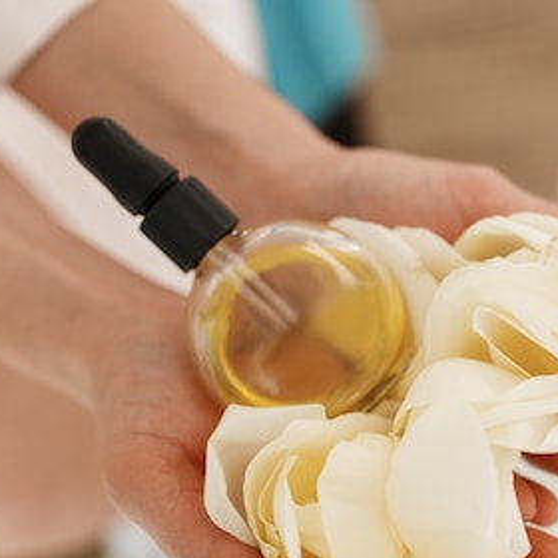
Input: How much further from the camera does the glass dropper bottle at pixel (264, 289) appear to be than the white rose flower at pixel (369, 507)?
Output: 65 mm
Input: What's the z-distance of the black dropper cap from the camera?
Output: 442 mm
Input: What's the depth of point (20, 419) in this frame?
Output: 653 mm
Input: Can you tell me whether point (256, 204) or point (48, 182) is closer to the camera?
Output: Point (256, 204)
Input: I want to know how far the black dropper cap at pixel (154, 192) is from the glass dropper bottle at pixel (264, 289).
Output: 42 mm
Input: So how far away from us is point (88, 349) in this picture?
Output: 505 mm
